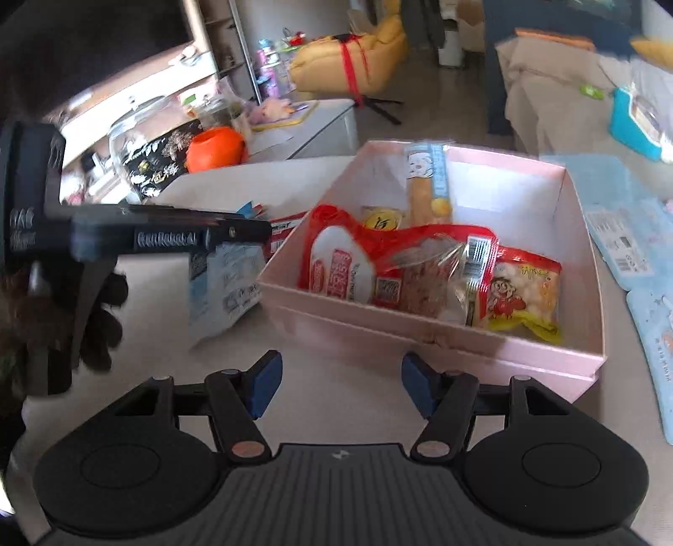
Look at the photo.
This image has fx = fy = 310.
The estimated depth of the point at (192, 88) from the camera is 176.0 centimetres.
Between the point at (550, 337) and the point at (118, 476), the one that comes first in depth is the point at (118, 476).
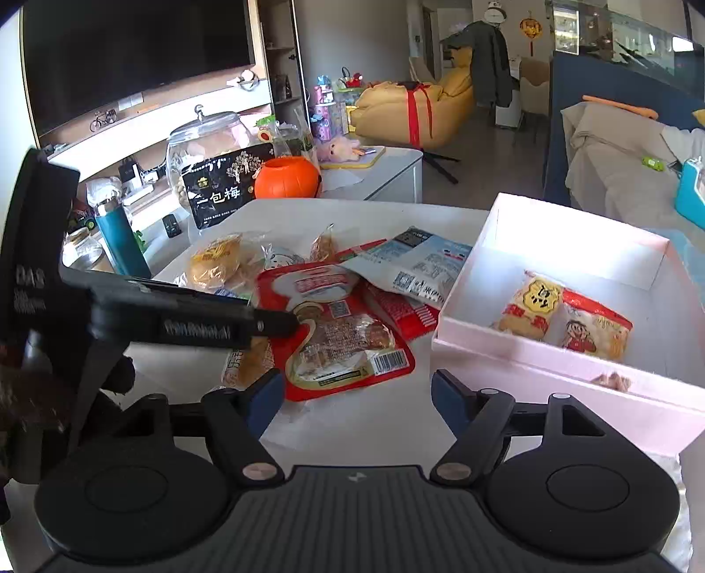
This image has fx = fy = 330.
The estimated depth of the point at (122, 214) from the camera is 48.6 centimetres.
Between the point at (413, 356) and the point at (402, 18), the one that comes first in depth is the point at (413, 356).
